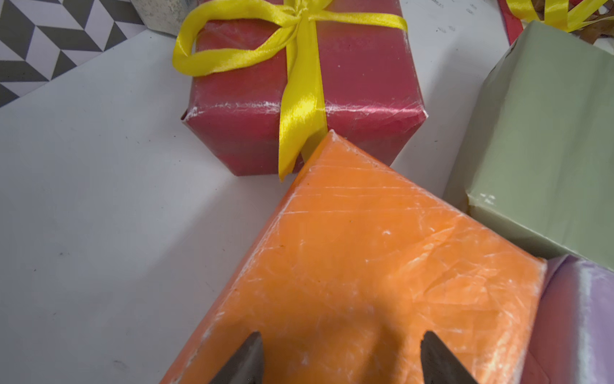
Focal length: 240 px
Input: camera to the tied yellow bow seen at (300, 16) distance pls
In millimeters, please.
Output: 151
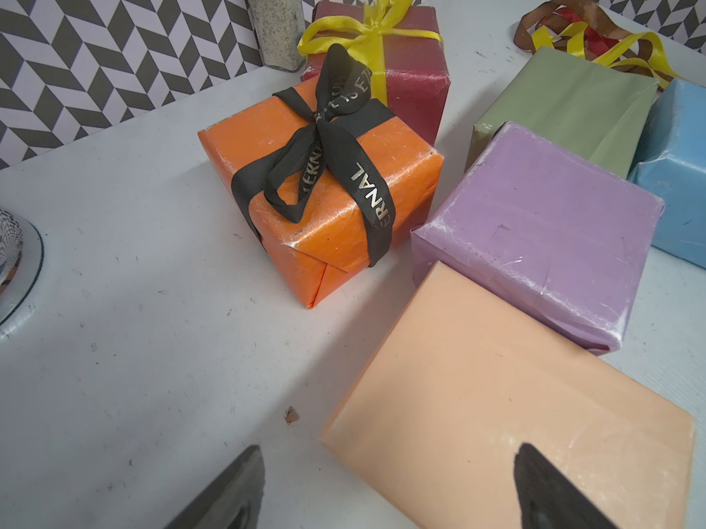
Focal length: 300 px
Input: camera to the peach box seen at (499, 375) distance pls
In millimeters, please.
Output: 161
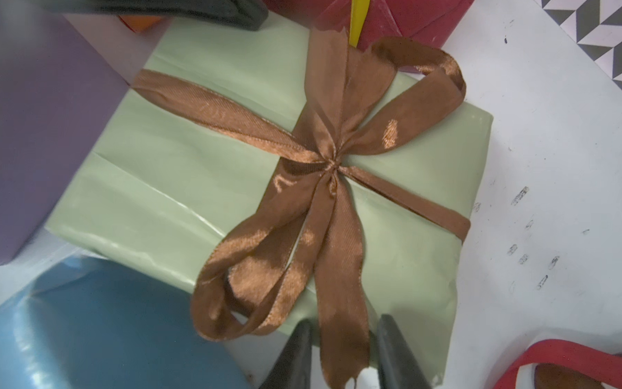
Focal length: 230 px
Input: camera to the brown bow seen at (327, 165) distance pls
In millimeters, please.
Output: 112
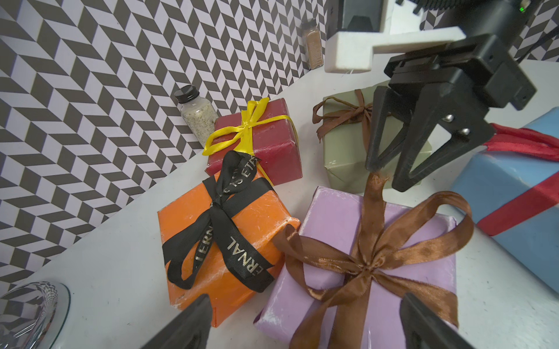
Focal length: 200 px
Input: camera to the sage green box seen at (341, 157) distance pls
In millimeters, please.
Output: 254
